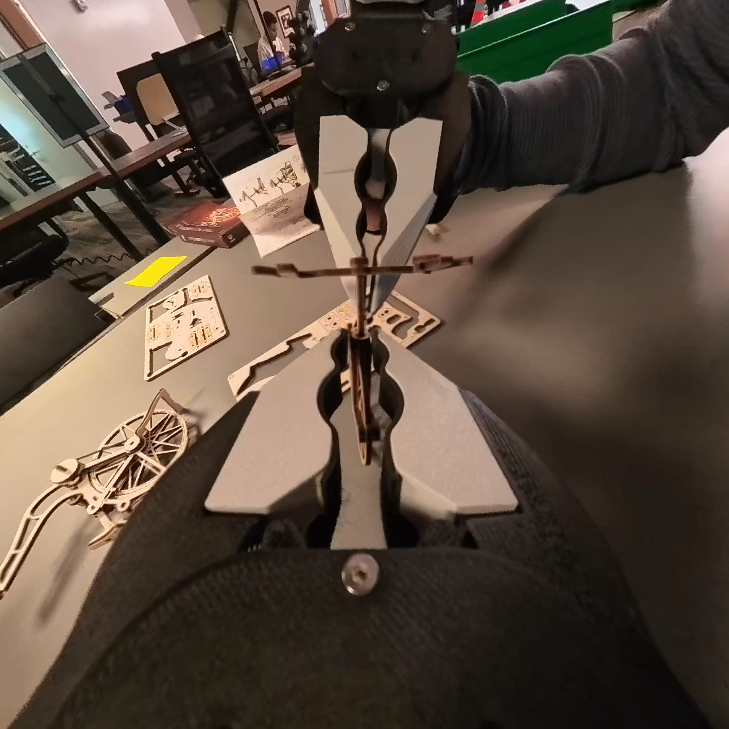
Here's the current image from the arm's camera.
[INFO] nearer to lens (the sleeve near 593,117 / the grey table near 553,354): grey table
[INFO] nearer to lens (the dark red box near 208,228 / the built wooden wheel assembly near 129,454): built wooden wheel assembly
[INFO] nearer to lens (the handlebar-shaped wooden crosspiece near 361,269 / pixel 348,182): handlebar-shaped wooden crosspiece near 361,269
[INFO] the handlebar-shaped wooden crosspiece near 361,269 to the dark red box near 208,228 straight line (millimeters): 485
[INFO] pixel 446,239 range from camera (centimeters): 32
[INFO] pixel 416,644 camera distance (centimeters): 4
